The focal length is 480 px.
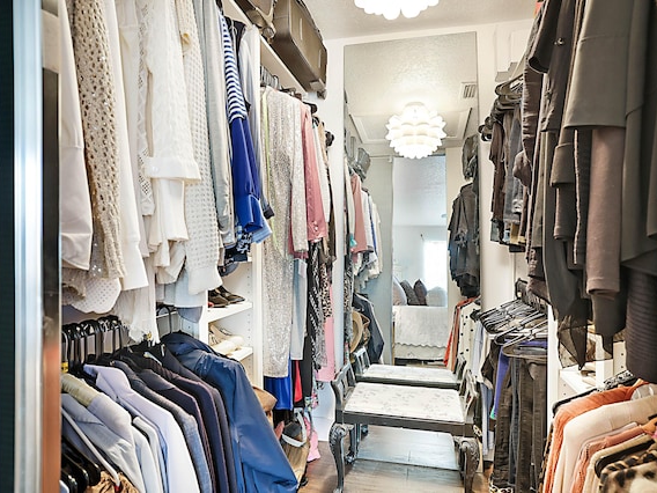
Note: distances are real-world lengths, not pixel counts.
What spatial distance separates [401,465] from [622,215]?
213 cm

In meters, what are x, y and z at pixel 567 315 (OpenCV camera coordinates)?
(0.40, 0.12, 0.81)

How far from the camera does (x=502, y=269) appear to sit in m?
2.57

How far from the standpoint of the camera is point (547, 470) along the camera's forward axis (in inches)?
40.8

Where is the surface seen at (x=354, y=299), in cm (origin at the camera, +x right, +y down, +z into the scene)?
(15, 31, 283)

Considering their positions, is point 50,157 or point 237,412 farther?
point 237,412

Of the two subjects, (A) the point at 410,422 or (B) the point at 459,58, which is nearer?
(A) the point at 410,422

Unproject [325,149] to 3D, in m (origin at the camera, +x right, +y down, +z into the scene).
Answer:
(-0.01, -0.50, 2.49)

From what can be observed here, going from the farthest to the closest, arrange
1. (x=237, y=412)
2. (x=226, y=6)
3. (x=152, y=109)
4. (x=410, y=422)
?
(x=410, y=422) → (x=226, y=6) → (x=237, y=412) → (x=152, y=109)

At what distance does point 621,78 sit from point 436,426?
5.94ft

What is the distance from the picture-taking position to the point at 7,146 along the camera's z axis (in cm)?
56

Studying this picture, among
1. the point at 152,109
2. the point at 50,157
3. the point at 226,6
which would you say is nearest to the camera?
the point at 50,157

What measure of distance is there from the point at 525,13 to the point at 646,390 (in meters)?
2.19

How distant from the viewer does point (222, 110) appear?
1.23 metres

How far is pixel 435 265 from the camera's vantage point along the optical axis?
272cm

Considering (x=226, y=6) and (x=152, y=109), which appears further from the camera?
(x=226, y=6)

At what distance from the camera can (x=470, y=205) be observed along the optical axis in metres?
2.63

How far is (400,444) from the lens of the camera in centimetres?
262

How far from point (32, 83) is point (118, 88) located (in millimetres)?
358

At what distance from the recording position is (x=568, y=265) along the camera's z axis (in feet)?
2.55

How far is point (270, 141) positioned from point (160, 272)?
83 centimetres

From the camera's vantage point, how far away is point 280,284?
6.64 feet

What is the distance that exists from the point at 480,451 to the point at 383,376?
648 mm
